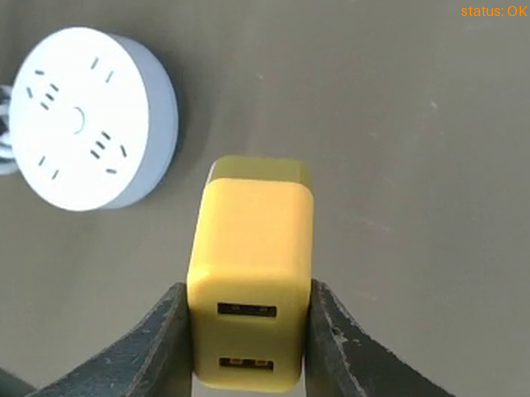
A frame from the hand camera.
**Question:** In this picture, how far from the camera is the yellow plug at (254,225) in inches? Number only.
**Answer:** 5.3

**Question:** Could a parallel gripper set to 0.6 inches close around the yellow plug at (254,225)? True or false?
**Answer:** False.

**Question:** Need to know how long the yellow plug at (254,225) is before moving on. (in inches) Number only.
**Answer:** 2.3

